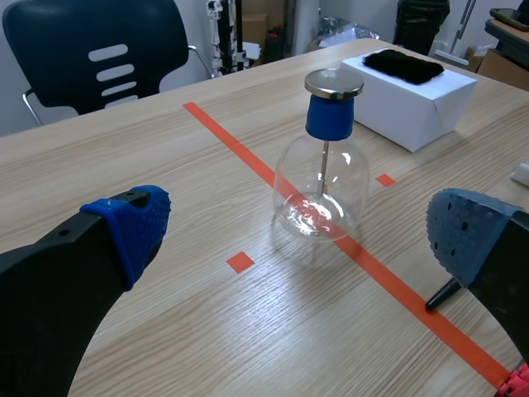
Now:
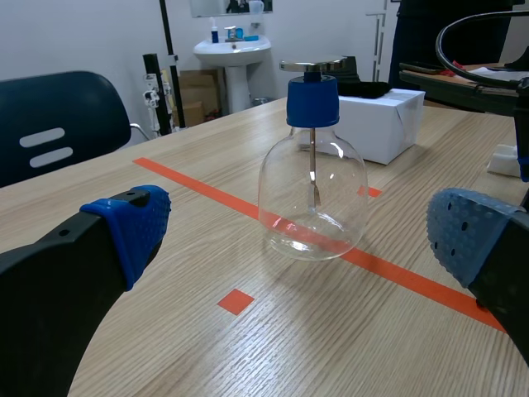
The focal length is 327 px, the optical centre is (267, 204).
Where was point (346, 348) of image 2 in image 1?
[309, 317]
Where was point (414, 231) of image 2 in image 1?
[407, 229]
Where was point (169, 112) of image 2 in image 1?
[231, 23]
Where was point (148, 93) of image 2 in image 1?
[211, 3]
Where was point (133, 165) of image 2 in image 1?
[183, 109]
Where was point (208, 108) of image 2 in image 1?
[273, 22]
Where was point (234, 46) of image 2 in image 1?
out of view
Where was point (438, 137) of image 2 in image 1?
[482, 126]
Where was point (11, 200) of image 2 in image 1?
[83, 131]
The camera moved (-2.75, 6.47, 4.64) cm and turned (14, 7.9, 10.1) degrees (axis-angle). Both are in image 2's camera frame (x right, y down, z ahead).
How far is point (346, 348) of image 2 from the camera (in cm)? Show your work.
Same point in image 1: (309, 317)
Lens distortion: small
Corrected for the turn = (309, 317) rotated by (-14, -7.9, -10.1) degrees = (295, 408)
Shift in y = 408 - 348 = 60 px
Pixels from centre = 408 - 204 = 204 px
Depth = (focal length · move down - pixels from centre · move ahead) / shift = (327 · 6.47 - 204 · 4.64) / 60 = (2115.69 - 946.56) / 60 = 1169.13 / 60 = 19.5 cm
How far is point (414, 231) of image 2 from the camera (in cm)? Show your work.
Same point in image 1: (407, 229)
Lens distortion: small
Corrected for the turn = (407, 229) rotated by (-14, -7.9, -10.1) degrees = (370, 287)
Shift in y = 287 - 231 = 56 px
Pixels from centre = 287 - 204 = 83 px
Depth = (focal length · move down - pixels from centre · move ahead) / shift = (327 · 6.47 - 83 · 4.64) / 56 = (2115.69 - 385.12) / 56 = 1730.57 / 56 = 30.9 cm
